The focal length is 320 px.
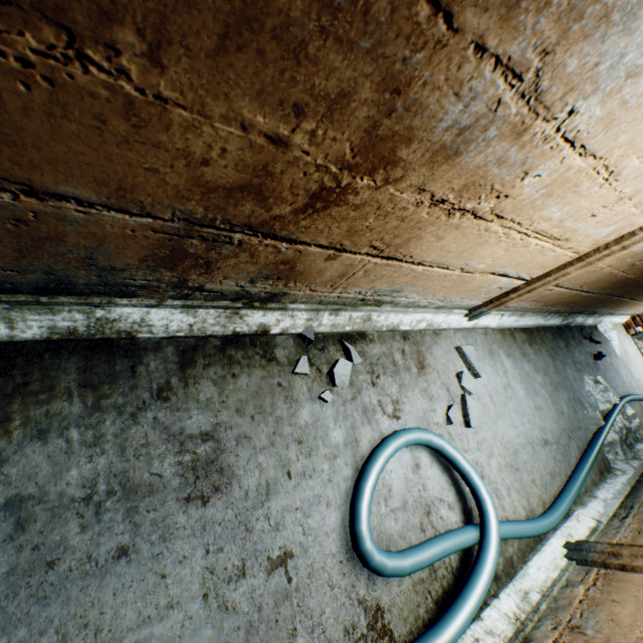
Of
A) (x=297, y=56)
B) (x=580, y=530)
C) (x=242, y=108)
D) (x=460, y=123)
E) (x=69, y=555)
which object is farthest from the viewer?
(x=580, y=530)

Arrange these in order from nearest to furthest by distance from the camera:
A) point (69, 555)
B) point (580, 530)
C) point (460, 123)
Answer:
point (460, 123)
point (69, 555)
point (580, 530)

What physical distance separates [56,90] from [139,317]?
31.8 inches

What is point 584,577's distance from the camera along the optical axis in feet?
5.94

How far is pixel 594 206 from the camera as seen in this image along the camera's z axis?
1.36 m

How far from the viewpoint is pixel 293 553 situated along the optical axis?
4.12 feet

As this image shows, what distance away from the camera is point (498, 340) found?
2957 millimetres

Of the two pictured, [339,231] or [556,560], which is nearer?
[339,231]

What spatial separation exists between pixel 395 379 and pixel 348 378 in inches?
15.5

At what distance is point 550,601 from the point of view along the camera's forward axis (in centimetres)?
169

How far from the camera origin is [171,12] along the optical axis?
0.46m

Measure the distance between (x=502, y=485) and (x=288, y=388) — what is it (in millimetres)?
1675

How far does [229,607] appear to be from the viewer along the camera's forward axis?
108 cm

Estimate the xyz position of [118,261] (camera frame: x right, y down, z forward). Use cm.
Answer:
(-59, -17, 94)

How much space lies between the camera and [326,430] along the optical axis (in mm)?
1559

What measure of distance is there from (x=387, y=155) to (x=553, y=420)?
3.14 m

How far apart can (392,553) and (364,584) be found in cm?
17

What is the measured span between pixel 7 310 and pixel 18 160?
60cm

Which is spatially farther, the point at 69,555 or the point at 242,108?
the point at 69,555

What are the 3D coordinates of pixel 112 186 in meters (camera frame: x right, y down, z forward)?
(-0.45, -0.29, 0.70)

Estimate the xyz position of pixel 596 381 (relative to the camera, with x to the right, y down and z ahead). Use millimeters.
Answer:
(3232, 703, 3781)

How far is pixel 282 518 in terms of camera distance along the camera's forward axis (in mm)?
1285

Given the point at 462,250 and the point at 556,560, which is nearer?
the point at 462,250
